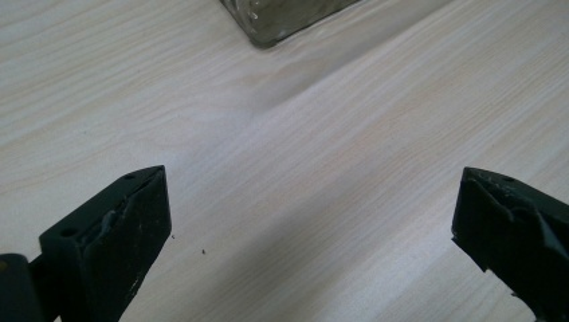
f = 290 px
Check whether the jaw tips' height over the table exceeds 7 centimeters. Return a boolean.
False

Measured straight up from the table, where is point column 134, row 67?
0.0 centimeters

